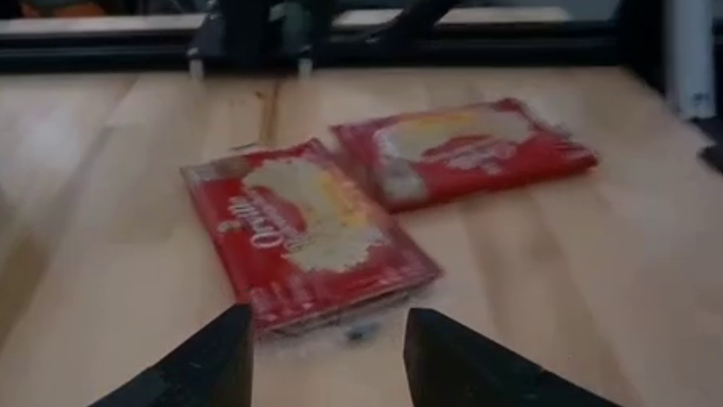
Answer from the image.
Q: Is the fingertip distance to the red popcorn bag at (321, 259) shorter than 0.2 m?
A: Yes.
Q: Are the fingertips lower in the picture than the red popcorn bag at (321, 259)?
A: Yes.
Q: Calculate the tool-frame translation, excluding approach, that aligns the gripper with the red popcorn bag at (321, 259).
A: Right: 0.006 m / down: 0.048 m.
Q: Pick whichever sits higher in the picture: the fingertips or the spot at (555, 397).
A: The fingertips.
